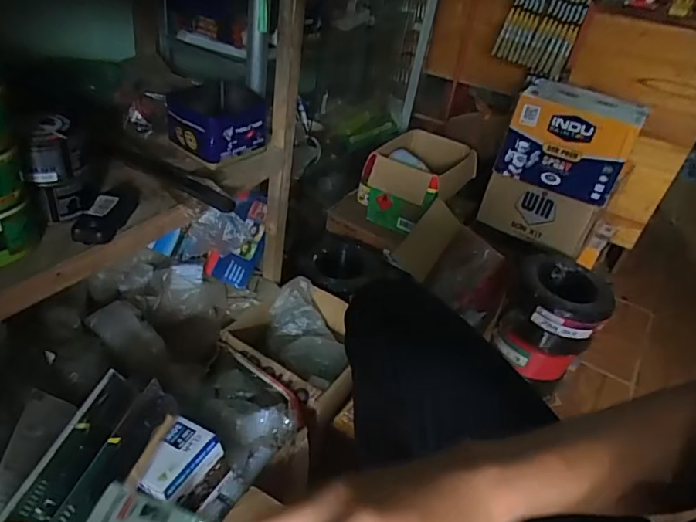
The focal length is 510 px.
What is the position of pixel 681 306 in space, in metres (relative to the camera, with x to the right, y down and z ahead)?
(1.074, 0.149, 1.730)

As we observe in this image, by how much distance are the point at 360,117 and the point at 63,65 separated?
841 millimetres

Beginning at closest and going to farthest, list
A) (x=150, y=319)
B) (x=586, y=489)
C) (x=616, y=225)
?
(x=586, y=489), (x=150, y=319), (x=616, y=225)

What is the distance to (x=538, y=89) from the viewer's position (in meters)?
1.29

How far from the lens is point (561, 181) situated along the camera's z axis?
4.343 feet

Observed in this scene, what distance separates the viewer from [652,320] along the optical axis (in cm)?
166.8

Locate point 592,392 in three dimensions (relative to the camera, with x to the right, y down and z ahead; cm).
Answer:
(63.0, 34.1, 136.8)

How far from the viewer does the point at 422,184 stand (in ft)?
4.26

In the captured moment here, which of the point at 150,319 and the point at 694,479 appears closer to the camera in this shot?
the point at 694,479

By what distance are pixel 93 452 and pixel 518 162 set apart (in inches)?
45.53

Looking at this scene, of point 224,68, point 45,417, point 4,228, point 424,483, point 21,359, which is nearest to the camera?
point 424,483

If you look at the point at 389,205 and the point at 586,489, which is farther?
the point at 389,205

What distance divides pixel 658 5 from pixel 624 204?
55.5 centimetres

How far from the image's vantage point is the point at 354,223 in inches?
56.04

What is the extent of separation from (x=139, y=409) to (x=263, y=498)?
22.2 centimetres

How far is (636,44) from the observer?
149.0 cm

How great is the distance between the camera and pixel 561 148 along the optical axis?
4.196ft

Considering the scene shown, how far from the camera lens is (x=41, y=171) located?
24.54 inches

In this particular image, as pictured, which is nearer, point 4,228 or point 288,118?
point 4,228

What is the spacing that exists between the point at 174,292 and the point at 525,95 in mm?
951

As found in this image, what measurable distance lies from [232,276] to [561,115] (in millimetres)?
860

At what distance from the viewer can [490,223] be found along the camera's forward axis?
58.02 inches

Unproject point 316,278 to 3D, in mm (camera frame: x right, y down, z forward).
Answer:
(-79, 42, 1235)
